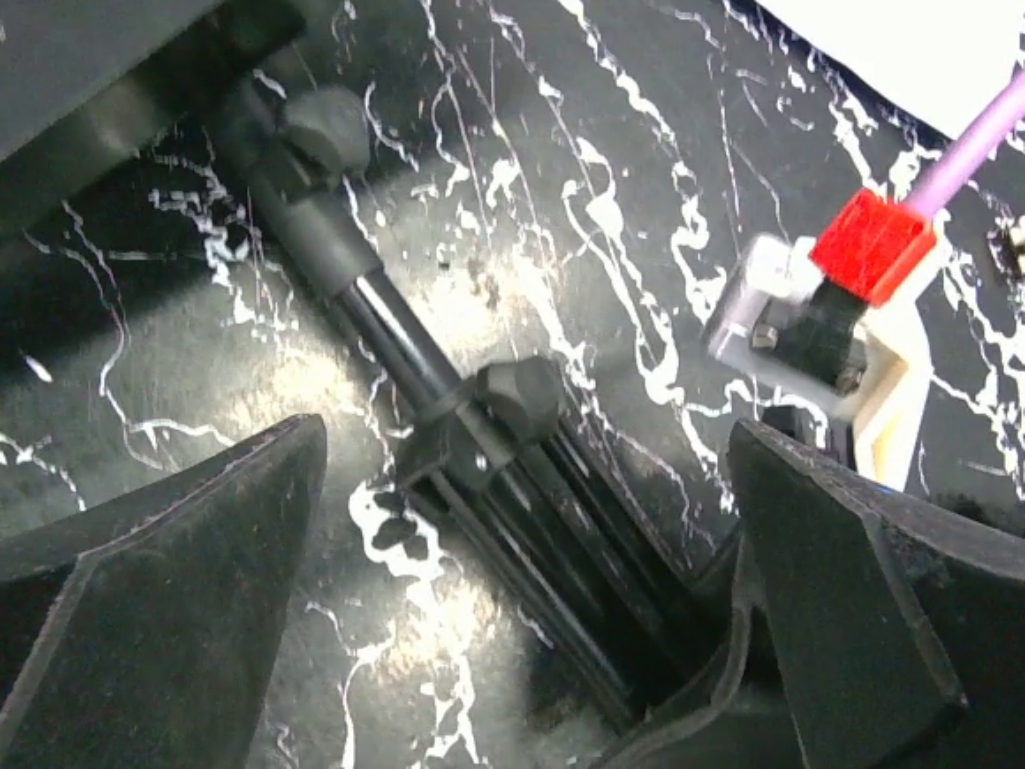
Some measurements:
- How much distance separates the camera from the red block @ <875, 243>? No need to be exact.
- Approximately 14 centimetres.
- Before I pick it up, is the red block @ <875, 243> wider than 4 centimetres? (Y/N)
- N.
